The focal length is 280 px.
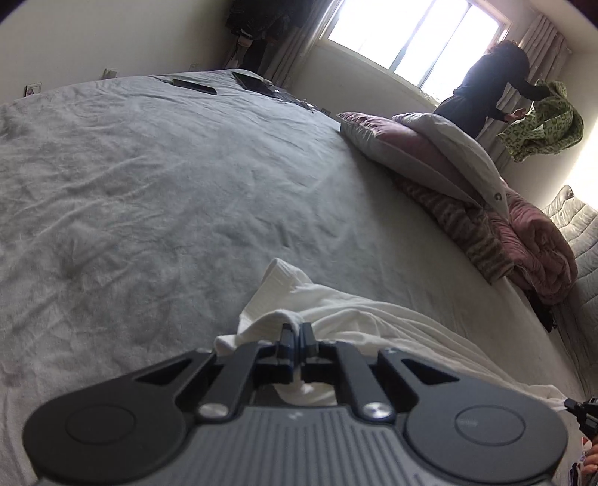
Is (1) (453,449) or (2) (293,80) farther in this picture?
(2) (293,80)

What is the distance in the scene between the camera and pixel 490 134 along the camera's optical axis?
1.800 meters

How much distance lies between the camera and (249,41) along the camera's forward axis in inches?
65.39

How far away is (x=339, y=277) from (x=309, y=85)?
7.514 ft

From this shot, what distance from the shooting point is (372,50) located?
187.0cm

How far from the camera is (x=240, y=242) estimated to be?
32.4 cm

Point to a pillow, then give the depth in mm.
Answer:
[378,138], 739 mm

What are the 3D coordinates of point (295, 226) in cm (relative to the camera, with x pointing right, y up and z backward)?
(0.1, 5.3, -40.0)

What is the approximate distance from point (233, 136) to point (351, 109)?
6.500 feet

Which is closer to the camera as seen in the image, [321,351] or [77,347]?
[321,351]

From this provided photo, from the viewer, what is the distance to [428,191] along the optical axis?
787 millimetres

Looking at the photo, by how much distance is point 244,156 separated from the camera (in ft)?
1.658

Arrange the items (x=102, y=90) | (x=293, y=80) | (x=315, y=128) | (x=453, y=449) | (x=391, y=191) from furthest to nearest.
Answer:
(x=293, y=80) > (x=315, y=128) > (x=391, y=191) > (x=102, y=90) > (x=453, y=449)

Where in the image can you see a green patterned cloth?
(541,119)

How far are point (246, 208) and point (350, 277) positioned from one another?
0.559 feet

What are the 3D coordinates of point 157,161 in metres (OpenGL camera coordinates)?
(-0.205, 0.152, -0.363)

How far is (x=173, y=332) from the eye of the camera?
0.209 metres

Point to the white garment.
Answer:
[358, 321]

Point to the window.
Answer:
(411,33)

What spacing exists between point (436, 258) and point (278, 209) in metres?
0.400

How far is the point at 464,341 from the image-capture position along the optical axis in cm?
39.3

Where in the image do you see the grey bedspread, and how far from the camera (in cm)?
[157,194], 31.3 cm
